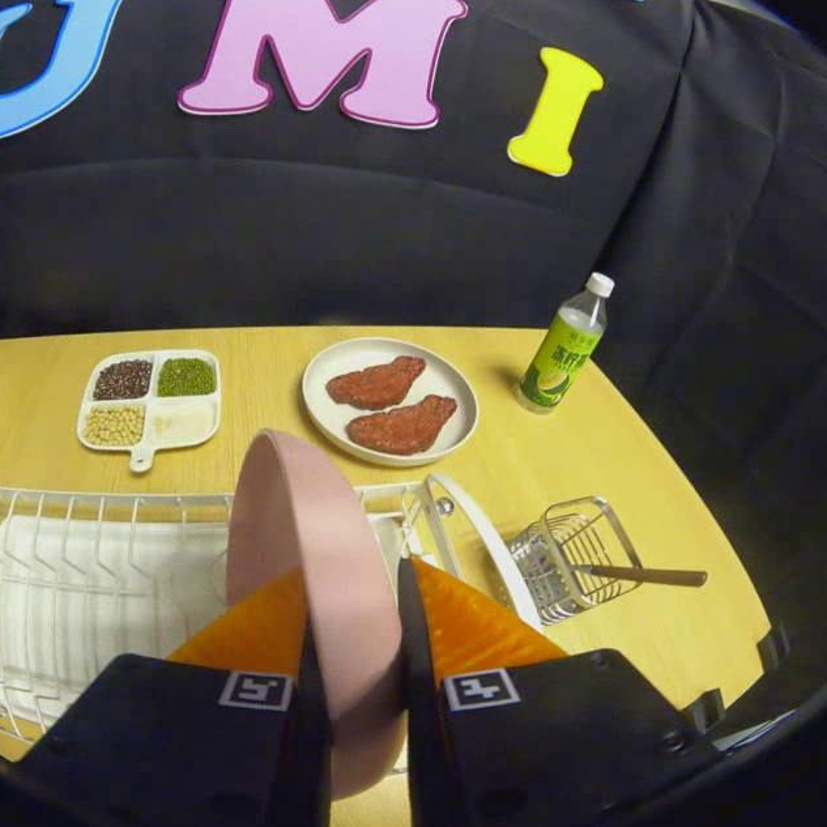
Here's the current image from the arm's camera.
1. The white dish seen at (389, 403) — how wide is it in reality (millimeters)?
I'd say 201 millimeters.
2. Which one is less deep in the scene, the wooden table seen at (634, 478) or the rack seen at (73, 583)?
the rack
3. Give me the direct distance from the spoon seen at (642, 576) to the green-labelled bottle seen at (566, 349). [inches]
Around 12.0 inches.
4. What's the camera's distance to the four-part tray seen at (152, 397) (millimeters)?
Estimated at 415 millimeters.
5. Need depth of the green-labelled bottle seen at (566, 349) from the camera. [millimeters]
Close to 456 millimeters.
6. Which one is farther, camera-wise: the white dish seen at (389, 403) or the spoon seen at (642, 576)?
Looks like the white dish.
